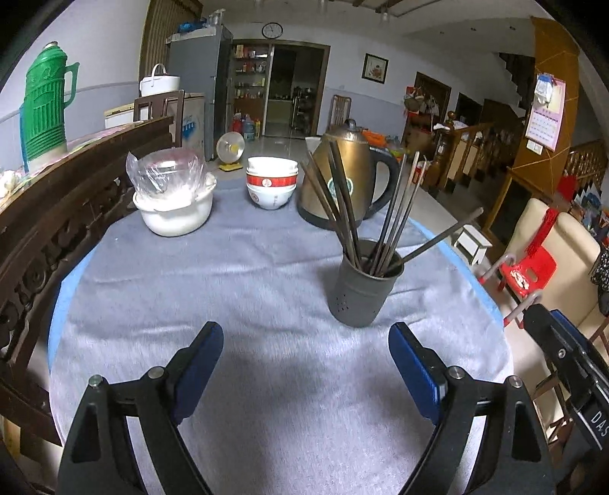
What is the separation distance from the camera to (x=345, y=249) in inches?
10.90

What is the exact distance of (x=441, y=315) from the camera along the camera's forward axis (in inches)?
13.56

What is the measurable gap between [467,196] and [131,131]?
10.608ft

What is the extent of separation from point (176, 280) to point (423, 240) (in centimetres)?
54.2

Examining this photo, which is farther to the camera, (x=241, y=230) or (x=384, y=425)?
(x=241, y=230)

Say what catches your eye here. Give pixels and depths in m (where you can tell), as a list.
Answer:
- brass kettle (358, 163): 0.426 m
- plastic bag (173, 202): 0.352 m
- green thermos (45, 102)
- carved wooden cabinet (45, 236)
- dark grey utensil holder (362, 285): 0.263 m

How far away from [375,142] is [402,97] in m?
1.397

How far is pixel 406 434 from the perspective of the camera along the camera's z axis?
0.648 ft

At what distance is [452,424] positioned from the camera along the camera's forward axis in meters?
0.045

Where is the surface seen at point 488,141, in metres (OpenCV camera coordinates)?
(2.606, -1.690, 2.203)

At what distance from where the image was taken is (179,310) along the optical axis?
0.960 feet

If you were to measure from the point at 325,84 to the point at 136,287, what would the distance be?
4.647m

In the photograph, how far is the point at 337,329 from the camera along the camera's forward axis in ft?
1.001

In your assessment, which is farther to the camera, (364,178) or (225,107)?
(225,107)

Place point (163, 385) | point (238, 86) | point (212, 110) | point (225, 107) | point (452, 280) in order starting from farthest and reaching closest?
point (238, 86)
point (225, 107)
point (212, 110)
point (452, 280)
point (163, 385)

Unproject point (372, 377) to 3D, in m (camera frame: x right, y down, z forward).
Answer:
(0.085, 0.144, 0.256)

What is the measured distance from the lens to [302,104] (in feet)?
13.116

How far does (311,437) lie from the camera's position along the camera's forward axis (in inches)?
7.66
